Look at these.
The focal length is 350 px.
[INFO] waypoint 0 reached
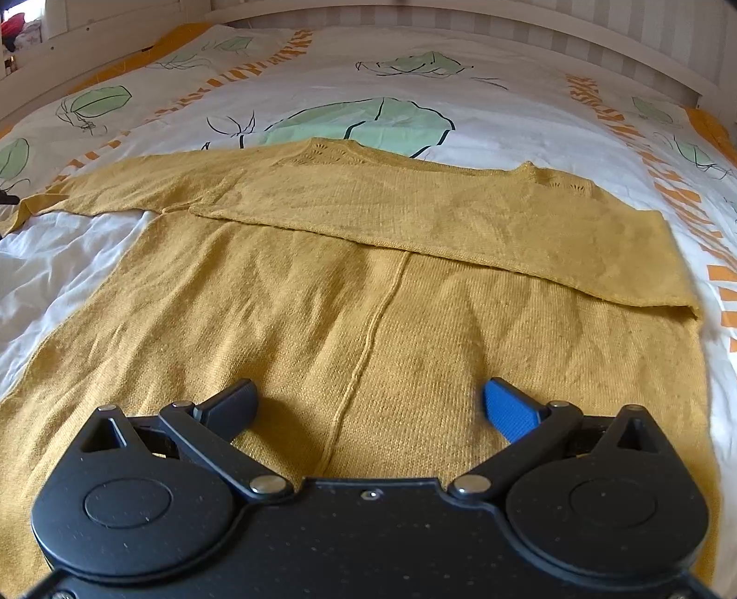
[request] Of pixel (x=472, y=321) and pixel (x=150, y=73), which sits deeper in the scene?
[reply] Pixel (x=150, y=73)
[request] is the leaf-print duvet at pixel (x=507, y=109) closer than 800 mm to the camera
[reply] Yes
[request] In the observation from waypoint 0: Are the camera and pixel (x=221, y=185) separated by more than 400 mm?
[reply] No
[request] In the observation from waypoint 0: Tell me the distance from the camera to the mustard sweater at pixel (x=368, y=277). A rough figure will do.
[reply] ~182 mm
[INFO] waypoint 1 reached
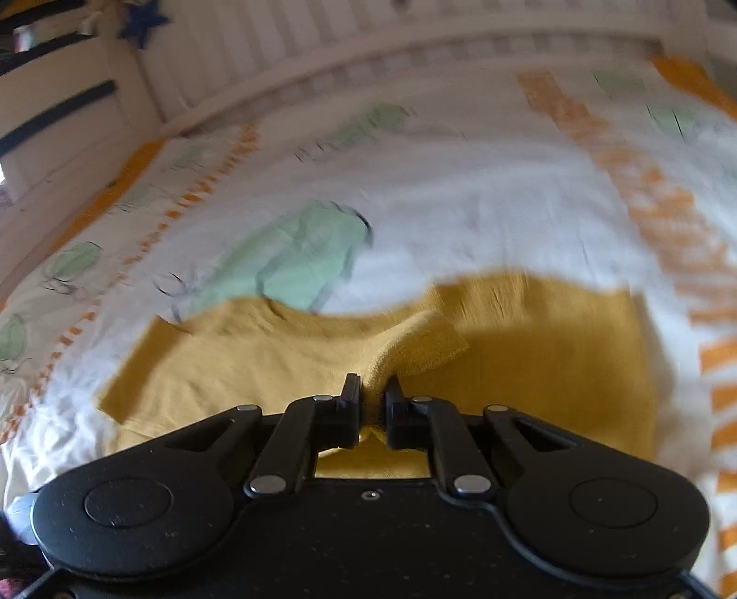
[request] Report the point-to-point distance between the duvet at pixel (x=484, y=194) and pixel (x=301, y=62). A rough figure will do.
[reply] ~848 mm
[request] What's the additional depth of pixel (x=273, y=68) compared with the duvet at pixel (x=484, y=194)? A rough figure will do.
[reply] ~535 mm
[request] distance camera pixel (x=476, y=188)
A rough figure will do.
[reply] ~344 mm
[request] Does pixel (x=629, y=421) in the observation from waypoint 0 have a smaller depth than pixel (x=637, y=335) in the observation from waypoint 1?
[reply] Yes
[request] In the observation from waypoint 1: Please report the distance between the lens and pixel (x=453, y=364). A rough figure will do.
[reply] ~179 mm
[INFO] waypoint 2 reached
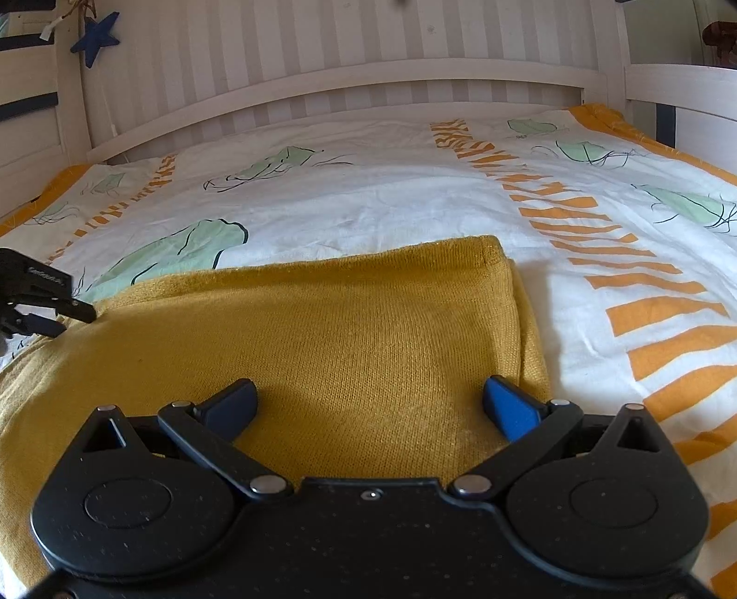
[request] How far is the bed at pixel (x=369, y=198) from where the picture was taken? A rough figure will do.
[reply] ~354 mm
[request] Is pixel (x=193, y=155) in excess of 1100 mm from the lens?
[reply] No
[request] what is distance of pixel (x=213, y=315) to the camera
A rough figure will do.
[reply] ~164 mm
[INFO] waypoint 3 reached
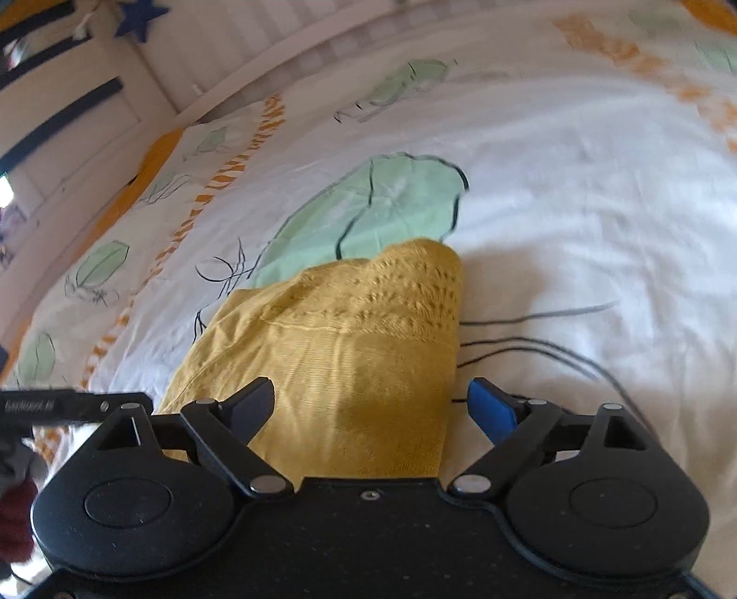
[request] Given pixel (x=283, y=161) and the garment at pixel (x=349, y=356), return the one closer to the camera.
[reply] The garment at pixel (x=349, y=356)
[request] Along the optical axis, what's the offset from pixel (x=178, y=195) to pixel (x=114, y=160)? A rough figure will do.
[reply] ~170 mm
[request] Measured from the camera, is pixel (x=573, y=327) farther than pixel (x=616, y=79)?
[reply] No
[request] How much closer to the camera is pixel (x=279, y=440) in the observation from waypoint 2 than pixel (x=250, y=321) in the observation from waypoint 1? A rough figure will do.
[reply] 196 mm
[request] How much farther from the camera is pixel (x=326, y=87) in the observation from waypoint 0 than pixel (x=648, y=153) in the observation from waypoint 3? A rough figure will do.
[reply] 330 mm
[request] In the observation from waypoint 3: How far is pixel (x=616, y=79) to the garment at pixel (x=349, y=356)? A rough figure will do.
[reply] ~448 mm
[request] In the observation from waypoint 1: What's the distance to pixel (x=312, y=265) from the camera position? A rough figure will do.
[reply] ~336 mm
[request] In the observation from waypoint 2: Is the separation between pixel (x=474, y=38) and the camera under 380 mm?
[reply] No
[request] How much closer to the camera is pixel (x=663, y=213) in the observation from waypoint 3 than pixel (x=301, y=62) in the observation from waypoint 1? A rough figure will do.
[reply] 692 mm
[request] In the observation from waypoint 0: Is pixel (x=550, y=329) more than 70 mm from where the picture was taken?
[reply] Yes
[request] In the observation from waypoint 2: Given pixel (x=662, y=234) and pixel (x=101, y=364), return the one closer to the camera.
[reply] Pixel (x=101, y=364)
